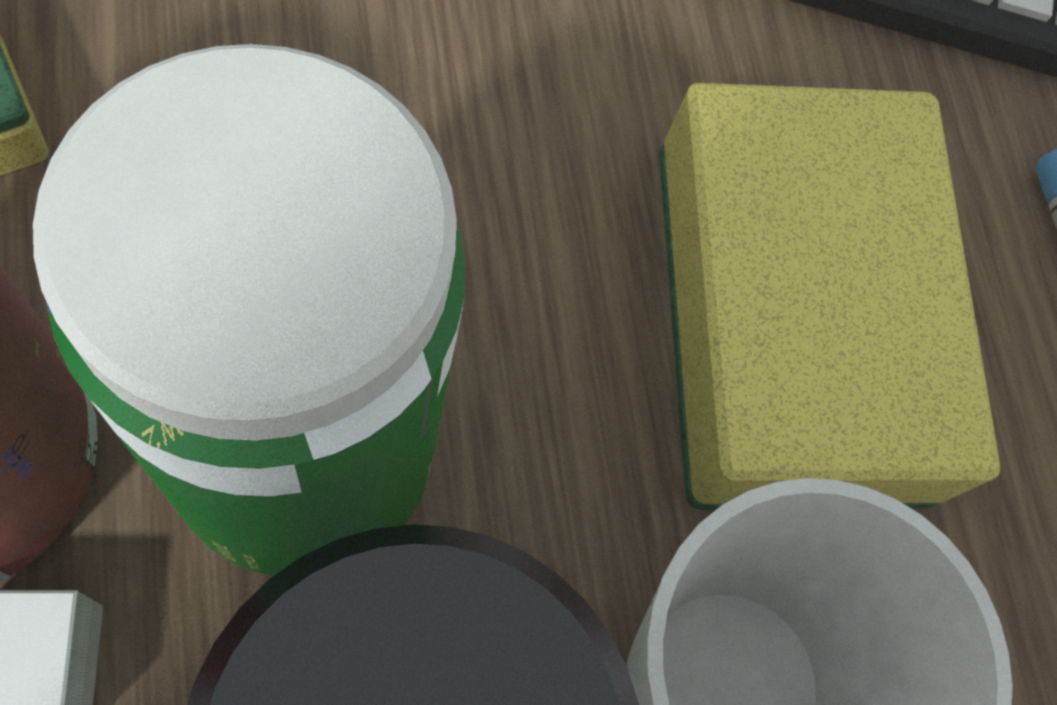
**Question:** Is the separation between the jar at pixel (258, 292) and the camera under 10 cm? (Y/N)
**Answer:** N.

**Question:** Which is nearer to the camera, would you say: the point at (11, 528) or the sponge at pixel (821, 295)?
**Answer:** point at (11, 528)

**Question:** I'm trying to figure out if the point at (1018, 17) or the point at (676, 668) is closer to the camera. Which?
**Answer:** point at (676, 668)

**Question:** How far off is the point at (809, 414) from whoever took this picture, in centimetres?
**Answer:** 28.7

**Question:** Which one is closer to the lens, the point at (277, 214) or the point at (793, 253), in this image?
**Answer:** point at (277, 214)

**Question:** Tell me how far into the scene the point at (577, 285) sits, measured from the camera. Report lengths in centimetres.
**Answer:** 33.1

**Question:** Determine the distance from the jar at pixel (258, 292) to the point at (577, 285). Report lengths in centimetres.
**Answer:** 16.9

